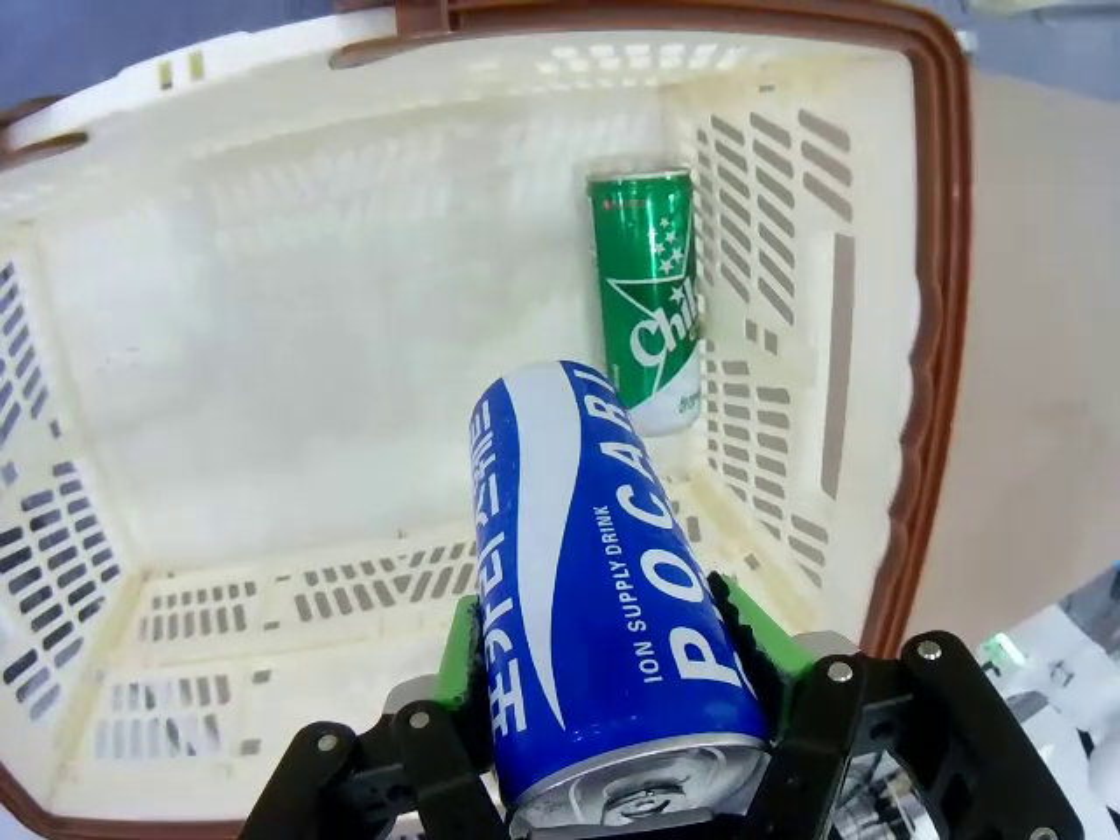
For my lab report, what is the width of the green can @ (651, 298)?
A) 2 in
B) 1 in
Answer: A) 2 in
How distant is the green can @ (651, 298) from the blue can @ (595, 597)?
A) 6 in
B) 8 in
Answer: B) 8 in
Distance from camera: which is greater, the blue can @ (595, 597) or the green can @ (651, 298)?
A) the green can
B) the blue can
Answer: A) the green can
